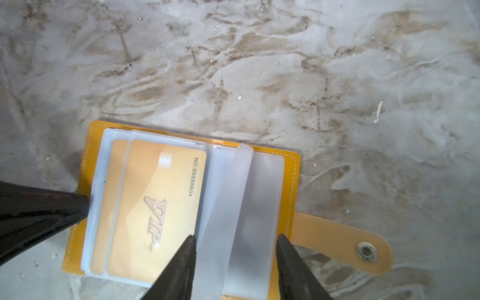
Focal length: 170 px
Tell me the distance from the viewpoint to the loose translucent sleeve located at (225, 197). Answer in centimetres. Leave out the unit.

11.5

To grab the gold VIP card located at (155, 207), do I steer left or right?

left

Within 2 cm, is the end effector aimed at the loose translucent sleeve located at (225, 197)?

yes

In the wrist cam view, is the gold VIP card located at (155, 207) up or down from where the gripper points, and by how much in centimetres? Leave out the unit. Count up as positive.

0.2

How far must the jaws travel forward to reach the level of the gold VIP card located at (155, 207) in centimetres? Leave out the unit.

2.4

